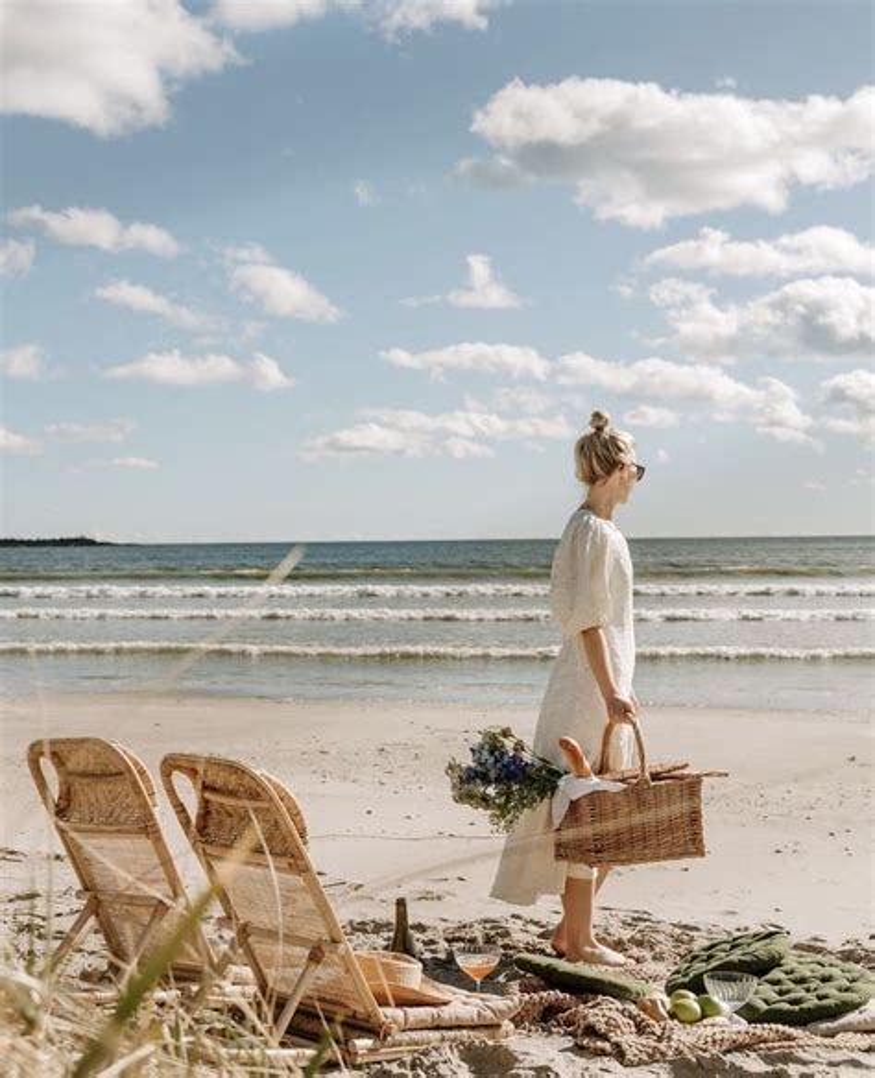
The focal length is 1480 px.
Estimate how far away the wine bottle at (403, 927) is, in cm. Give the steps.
Endpoints: (401, 896), (415, 958)
Real span ≈ 23.1 cm
Span in pixels = √((415 − 401)² + (958 − 896)²) = 64 px
Depth = focal length × real span / span in pixels = 1480 × 23.1 / 64 = 534.2 cm
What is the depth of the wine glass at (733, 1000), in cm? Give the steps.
Endpoints: (703, 982), (757, 982)
Real span ≈ 19.4 cm
Span in pixels = 757 − 703 = 54 px
Depth = focal length × real span / span in pixels = 1480 × 19.4 / 54 = 531.7 cm
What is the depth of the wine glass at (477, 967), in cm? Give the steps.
Endpoints: (452, 953), (502, 953)
Real span ≈ 17.3 cm
Span in pixels = 502 − 452 = 50 px
Depth = focal length × real span / span in pixels = 1480 × 17.3 / 50 = 512.1 cm
